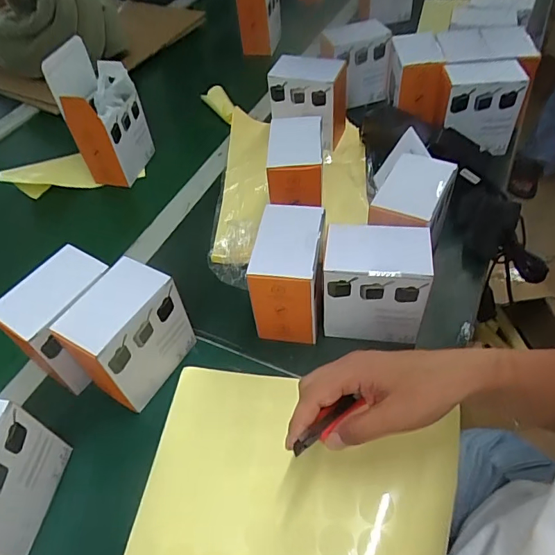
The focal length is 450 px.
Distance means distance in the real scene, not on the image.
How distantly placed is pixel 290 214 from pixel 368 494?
0.872 feet

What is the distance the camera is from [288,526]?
0.384 metres

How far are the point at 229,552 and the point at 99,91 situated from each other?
0.591 m

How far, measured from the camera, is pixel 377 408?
1.106 ft

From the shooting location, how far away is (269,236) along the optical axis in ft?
1.461

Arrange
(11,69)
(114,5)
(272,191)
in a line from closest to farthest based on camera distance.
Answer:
1. (272,191)
2. (11,69)
3. (114,5)

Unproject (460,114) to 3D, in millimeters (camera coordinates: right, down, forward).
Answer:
(242, -215, 600)

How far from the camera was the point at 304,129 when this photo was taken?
55.2 cm

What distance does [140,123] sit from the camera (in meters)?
0.694

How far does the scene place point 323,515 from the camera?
0.385 metres

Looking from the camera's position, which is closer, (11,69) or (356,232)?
(356,232)

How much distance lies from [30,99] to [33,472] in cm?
76.3

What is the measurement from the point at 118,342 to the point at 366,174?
0.411m

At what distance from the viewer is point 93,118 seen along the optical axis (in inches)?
24.03

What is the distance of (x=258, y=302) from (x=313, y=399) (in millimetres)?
128

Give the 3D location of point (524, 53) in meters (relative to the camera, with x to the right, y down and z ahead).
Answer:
(0.327, -0.296, 0.600)

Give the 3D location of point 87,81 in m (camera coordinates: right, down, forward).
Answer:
(-0.274, -0.282, 0.653)

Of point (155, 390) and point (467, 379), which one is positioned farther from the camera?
point (155, 390)

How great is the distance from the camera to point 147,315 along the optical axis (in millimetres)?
402

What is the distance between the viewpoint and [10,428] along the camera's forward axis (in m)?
0.349

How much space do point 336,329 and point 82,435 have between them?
271 mm

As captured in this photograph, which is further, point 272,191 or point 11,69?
point 11,69

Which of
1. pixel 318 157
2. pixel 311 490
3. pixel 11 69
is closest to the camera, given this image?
pixel 311 490
